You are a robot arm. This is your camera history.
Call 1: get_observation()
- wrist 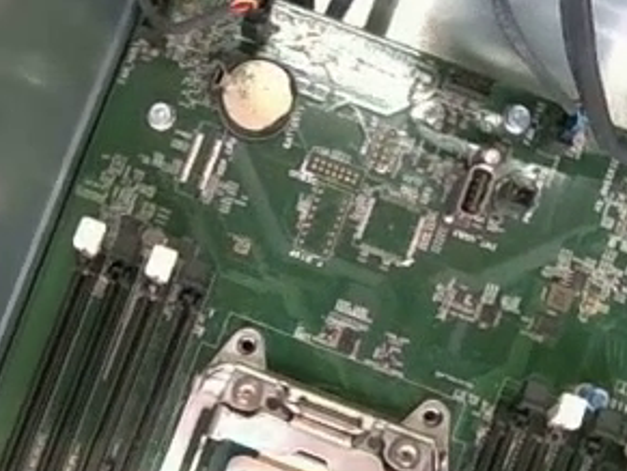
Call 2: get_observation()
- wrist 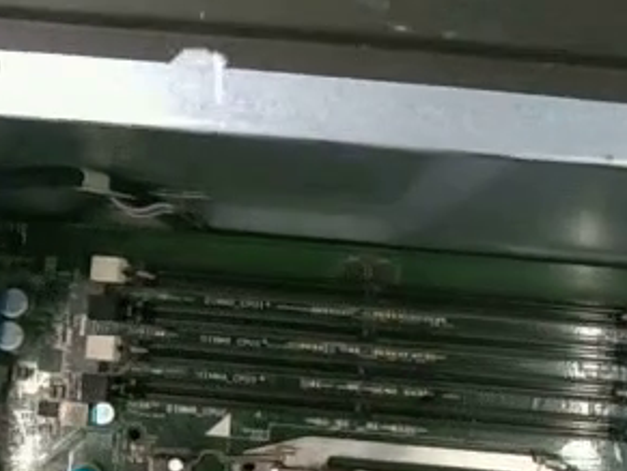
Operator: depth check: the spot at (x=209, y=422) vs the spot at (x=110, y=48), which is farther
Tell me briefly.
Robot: My answer is the spot at (x=209, y=422).
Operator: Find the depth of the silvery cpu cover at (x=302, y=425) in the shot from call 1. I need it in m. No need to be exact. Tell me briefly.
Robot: 0.23 m.
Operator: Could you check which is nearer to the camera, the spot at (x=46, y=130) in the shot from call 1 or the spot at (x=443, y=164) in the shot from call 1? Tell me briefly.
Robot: That would be the spot at (x=46, y=130) in the shot from call 1.
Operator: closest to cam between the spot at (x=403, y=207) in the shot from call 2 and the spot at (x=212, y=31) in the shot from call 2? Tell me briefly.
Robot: The spot at (x=212, y=31) in the shot from call 2 sits closer.
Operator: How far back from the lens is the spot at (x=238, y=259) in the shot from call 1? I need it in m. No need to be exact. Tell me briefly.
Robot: Around 0.24 m.
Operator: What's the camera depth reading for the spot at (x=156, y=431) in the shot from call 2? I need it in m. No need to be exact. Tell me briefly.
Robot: About 0.23 m from the camera.
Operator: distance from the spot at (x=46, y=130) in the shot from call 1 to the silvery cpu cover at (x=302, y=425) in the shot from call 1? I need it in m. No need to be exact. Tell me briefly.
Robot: ~0.10 m
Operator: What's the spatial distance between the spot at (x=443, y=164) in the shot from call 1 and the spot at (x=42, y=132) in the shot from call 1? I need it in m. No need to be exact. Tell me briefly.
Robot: Straight line: 0.11 m.
